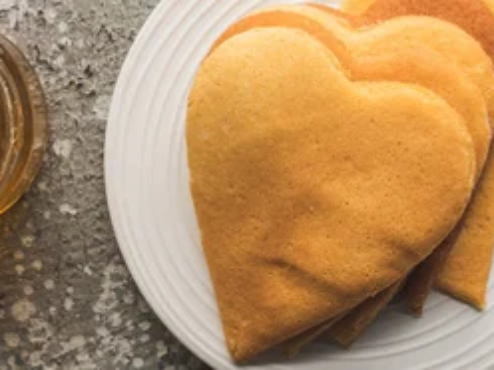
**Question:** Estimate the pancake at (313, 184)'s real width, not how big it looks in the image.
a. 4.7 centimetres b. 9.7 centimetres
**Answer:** b

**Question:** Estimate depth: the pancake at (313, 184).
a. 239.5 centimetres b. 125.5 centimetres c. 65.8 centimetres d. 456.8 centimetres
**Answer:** c

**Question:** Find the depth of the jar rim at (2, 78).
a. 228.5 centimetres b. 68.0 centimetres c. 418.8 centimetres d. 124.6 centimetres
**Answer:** b

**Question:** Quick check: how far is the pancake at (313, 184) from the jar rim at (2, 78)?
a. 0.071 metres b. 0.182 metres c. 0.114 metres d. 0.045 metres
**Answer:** c

